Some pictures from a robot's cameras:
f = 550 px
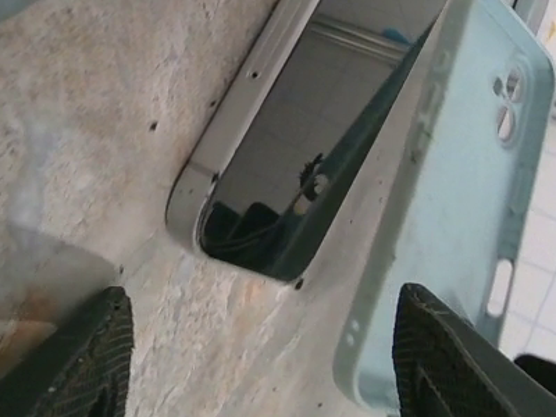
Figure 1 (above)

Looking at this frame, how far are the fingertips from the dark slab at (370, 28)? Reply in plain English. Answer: That's about 7.9 cm.
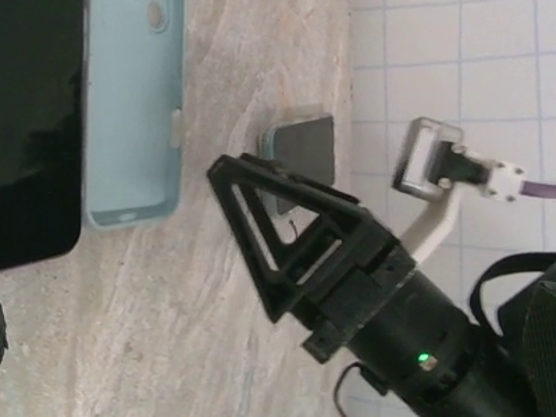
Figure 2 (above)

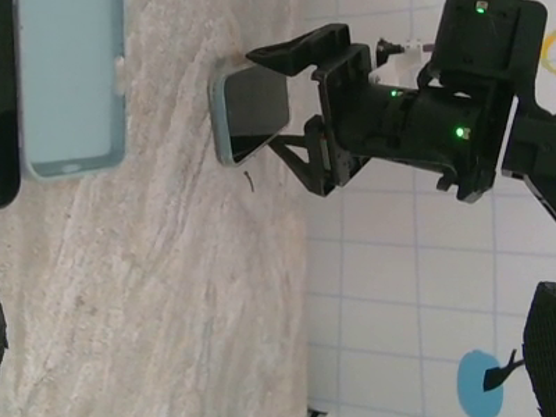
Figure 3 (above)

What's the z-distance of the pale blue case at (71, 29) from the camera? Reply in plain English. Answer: Around 28.2 cm.
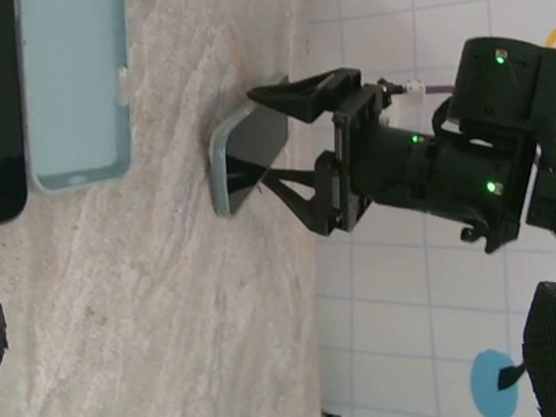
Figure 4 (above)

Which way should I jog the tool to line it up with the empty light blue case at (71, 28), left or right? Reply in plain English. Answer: I'd say left.
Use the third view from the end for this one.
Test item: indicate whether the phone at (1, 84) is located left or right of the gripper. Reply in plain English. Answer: Left!
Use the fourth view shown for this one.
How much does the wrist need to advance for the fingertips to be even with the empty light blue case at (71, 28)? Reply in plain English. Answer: Approx. 20.5 cm.
